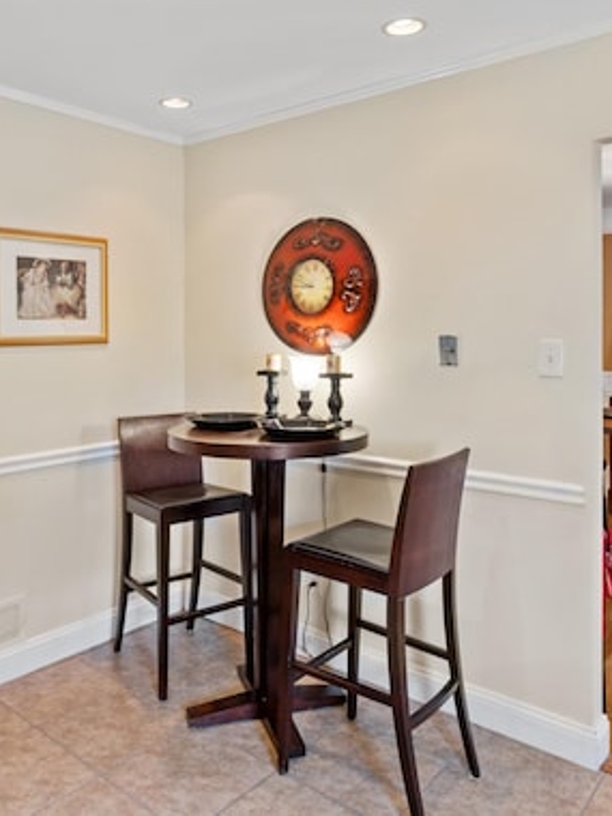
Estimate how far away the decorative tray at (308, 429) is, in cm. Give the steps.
Edges: (261, 425), (345, 427)
Real size ~ 28.3 cm
Size in pixels = sqrt((345 - 261)**2 + (427 - 425)**2) = 84 px
Focal length ~ 720 px
Depth = focal length * real size / size in pixels = 720 * 28.3 / 84 = 242.6 cm
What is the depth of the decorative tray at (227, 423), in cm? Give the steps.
Edges: (187, 420), (259, 420)
Real size ~ 25.8 cm
Size in pixels = 259 - 187 = 72 px
Depth = focal length * real size / size in pixels = 720 * 25.8 / 72 = 258.0 cm
